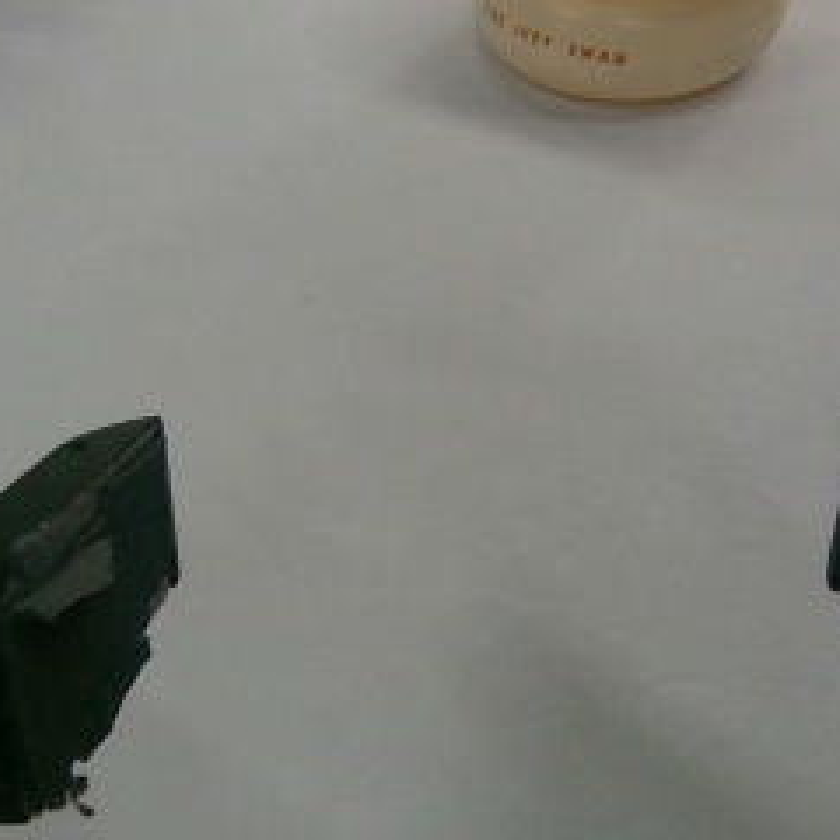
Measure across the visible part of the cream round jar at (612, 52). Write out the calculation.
True span ≈ 8.5 cm
Edge pixels: (491, 52), (761, 52)
Span in pixels = 761 - 491 = 270 px
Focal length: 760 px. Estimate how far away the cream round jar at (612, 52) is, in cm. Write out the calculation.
Depth = focal length · true span / span in pixels = 760 · 8.5 / 270 = 23.9 cm
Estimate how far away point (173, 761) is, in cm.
13.4
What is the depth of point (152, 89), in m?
0.268
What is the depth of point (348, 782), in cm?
13.0
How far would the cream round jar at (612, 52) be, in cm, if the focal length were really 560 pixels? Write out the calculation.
Depth = focal length · true span / span in pixels = 560 · 8.5 / 270 = 17.6 cm
